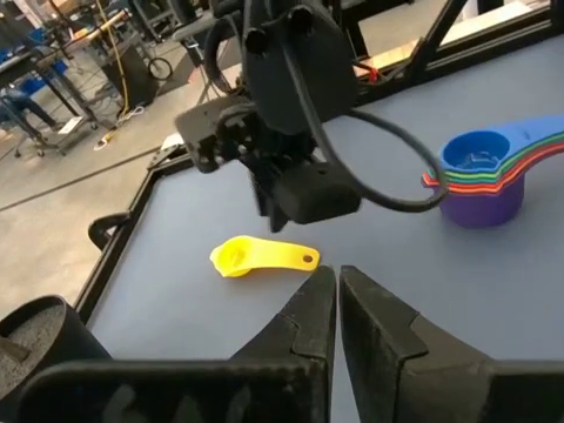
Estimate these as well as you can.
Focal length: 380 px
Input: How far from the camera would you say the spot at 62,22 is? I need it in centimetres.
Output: 435.1 cm
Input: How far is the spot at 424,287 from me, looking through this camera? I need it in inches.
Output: 13.2 in
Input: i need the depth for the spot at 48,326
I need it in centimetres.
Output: 39.4 cm
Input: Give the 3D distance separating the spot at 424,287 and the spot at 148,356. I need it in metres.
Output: 0.304 m
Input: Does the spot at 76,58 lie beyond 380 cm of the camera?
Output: yes
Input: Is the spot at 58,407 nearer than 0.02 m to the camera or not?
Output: no
